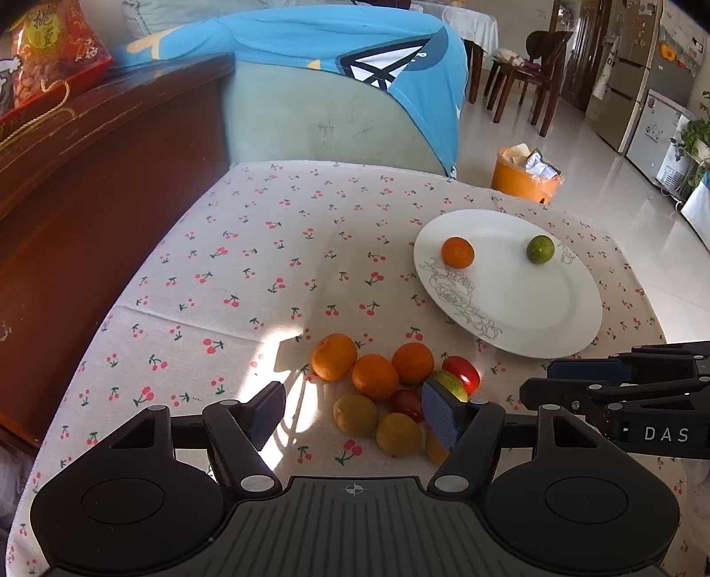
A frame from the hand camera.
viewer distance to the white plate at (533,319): 10.6 in
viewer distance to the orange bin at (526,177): 27.7 in
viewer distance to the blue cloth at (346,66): 12.6 in
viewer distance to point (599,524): 1.5 in
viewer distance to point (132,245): 10.7 in
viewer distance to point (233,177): 15.8 in
